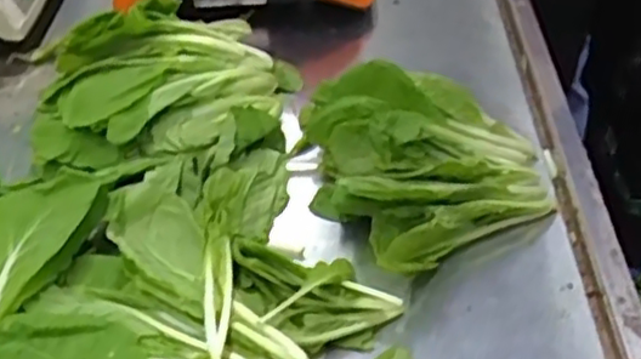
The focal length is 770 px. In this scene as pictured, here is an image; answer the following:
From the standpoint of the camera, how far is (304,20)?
86.7 centimetres

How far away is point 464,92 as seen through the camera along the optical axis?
65.8cm

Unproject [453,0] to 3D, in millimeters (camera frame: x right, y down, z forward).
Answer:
(147, -199, 861)

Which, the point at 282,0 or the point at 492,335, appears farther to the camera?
the point at 282,0

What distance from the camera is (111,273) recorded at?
536mm

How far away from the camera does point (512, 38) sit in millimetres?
784

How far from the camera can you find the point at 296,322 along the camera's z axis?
52.2 cm

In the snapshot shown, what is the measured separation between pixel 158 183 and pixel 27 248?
0.109 m

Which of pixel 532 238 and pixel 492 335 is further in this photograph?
pixel 532 238

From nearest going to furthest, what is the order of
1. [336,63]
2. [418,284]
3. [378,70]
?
[418,284]
[378,70]
[336,63]

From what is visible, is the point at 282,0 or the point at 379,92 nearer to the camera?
the point at 379,92

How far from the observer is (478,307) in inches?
21.71

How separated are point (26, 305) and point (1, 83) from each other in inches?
13.57

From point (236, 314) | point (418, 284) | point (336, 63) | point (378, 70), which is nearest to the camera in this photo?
point (236, 314)

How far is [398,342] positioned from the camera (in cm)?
53.3

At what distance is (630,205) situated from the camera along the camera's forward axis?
1469 millimetres

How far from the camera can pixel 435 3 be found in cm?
86.9

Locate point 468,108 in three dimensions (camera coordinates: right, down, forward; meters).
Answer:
(0.125, -0.060, 0.659)

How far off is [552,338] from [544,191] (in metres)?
0.132

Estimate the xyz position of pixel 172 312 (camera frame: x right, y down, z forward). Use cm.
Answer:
(-9.8, 8.9, 50.5)

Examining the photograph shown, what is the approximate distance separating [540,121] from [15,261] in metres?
0.455

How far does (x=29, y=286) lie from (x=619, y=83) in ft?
3.894

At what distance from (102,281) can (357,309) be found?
180 mm
